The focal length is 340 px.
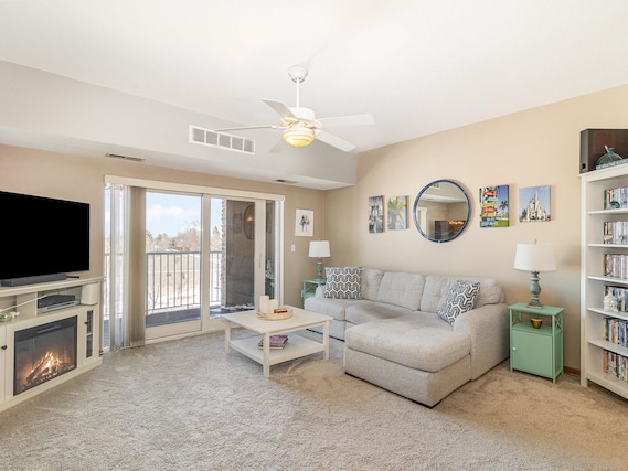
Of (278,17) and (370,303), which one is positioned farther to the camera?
(370,303)

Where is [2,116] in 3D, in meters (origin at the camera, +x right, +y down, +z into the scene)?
(-2.40, -0.92, 2.67)

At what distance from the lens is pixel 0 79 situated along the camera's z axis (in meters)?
2.66

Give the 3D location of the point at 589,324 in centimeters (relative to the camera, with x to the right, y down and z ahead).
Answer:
(239, 78, 287)

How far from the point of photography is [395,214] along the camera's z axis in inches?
190

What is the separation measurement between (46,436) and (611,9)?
4.42 meters

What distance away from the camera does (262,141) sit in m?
4.23

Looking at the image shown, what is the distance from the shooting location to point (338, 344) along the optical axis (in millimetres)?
4056

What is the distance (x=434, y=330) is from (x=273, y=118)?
2.85 meters

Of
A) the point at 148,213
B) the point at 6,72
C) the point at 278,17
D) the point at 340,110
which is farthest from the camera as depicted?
the point at 148,213

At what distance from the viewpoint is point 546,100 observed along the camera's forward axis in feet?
10.8

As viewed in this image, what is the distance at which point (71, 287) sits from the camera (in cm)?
331

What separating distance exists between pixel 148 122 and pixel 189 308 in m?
2.47

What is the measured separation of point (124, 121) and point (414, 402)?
355cm

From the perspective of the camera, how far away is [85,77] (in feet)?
9.67

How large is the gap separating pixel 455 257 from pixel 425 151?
1451mm

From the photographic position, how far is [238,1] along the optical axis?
78.7 inches

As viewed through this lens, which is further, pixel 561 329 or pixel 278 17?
pixel 561 329

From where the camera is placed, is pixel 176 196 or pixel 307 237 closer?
pixel 176 196

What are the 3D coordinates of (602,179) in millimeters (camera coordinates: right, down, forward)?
(2418, -472, 2778)

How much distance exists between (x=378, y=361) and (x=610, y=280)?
79.5 inches

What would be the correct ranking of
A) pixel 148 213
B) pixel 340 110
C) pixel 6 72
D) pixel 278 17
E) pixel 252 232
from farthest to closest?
pixel 252 232, pixel 148 213, pixel 340 110, pixel 6 72, pixel 278 17

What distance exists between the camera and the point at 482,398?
2.67 meters
